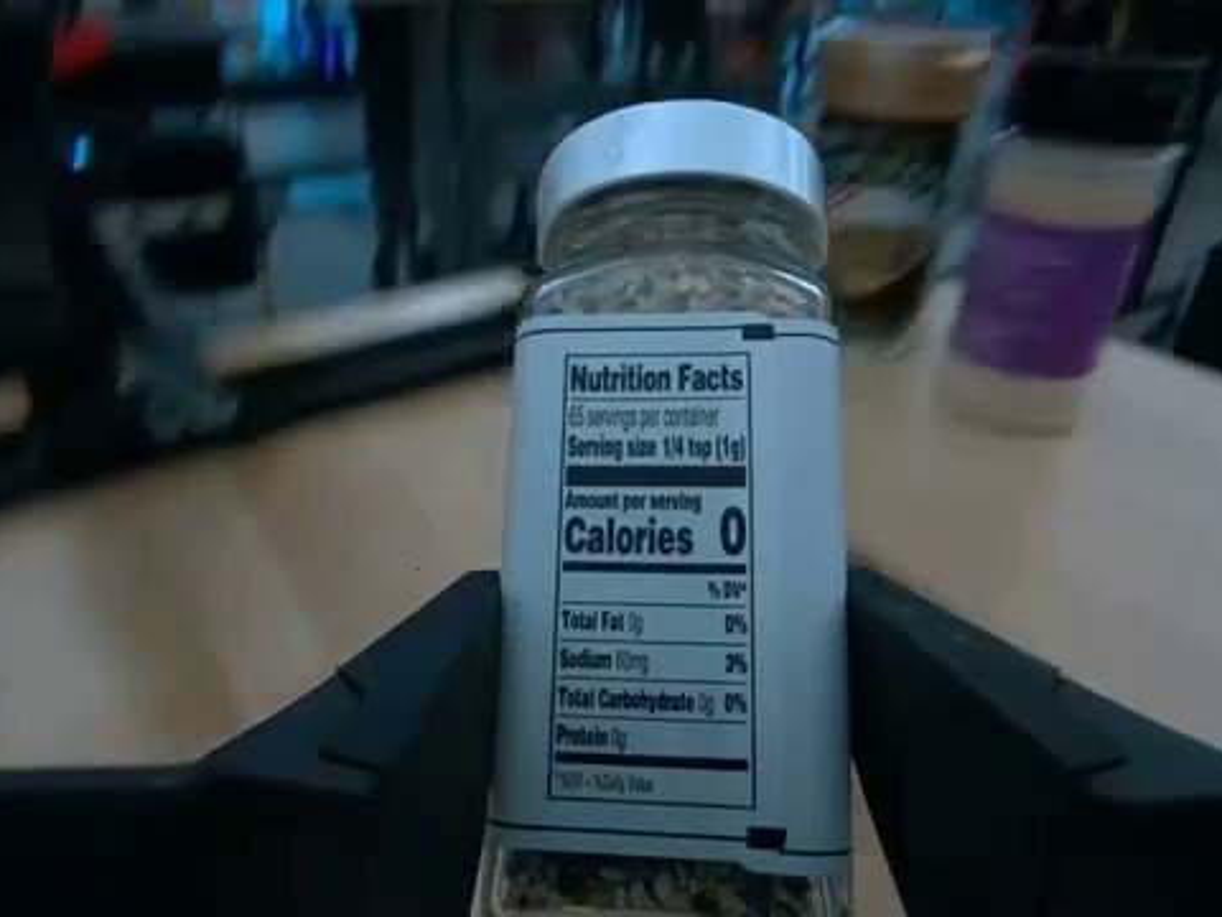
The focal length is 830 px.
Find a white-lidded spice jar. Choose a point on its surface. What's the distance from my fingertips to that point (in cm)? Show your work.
Where the fingertips would meet: at (670, 602), depth ~ 10.9 cm
White-lidded spice jar: at (670, 788), depth ~ 8.8 cm
Ahead = object depth - fingertip depth = 8.8 - 10.9 = -2.1 cm
Right of the fingertips ~ -0.2 cm
Down from the fingertips ~ 1.6 cm
Straight-line distance = sqrt(ahead**2 + right**2 + down**2) = sqrt((-2.1)**2 + (-0.2)**2 + 1.6**2) = 2.6 cm
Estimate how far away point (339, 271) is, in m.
3.00
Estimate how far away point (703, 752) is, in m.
0.09
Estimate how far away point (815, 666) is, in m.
0.09
